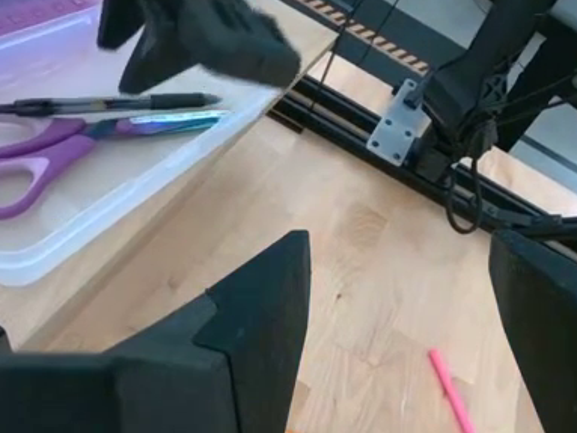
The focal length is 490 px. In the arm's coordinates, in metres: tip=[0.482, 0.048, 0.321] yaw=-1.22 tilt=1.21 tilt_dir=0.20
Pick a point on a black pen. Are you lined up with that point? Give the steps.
Black pen: pixel (177, 101)
Where the gripper would land if lowered straight down: below the image
Offset right in the image ~ -0.089 m
Offset up in the image ~ 0.209 m
Image right, in the arm's axes = (cos(yaw), sin(yaw)) = (cos(-1.22), sin(-1.22)) = (0.344, -0.939)
Image up, in the arm's axes = (-sin(yaw), cos(yaw)) = (0.939, 0.344)
Move = offset right * image right + offset up * image up = -0.089 * (0.344, -0.939) + 0.209 * (0.939, 0.344) = (0.166, 0.155) m
New position = tip + move = (0.482, 0.048) + (0.166, 0.155) = (0.648, 0.203) m
Distance to move = sqrt(0.166**2 + 0.155**2) = 0.227 m
Lined up (within 0.02 m)? 0.227 >= 0.02, so no
